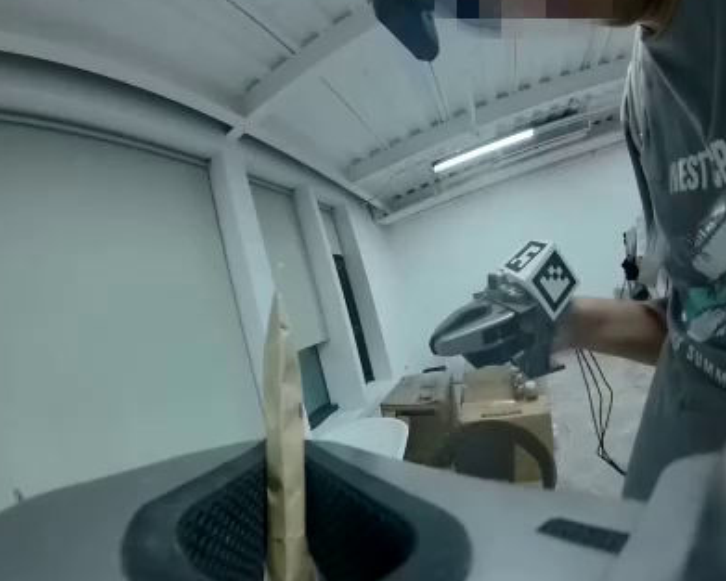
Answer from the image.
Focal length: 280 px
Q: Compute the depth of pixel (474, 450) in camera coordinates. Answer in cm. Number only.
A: 117.7
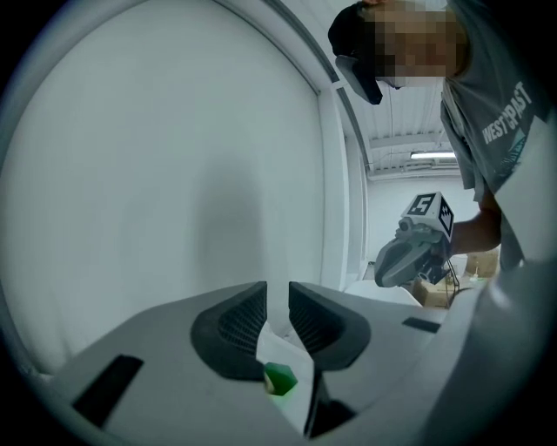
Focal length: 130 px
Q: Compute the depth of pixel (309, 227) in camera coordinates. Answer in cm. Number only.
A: 84.8
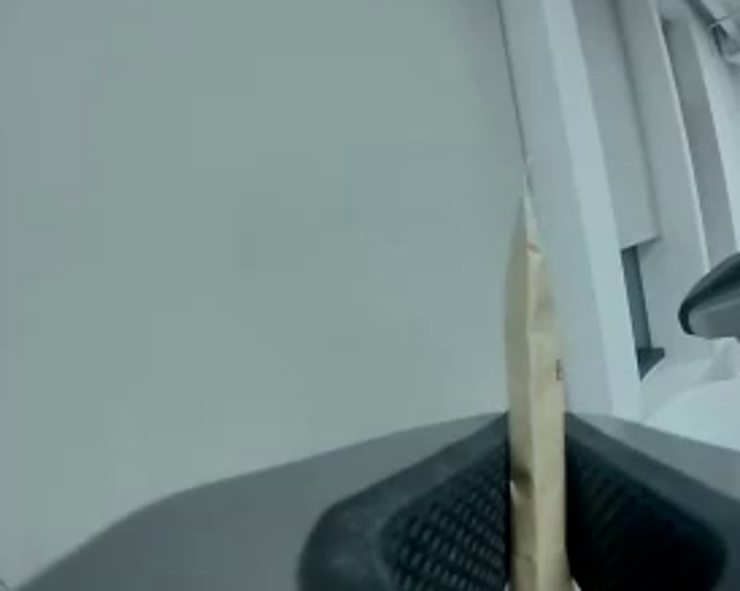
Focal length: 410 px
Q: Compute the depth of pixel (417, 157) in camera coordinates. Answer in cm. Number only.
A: 95.9
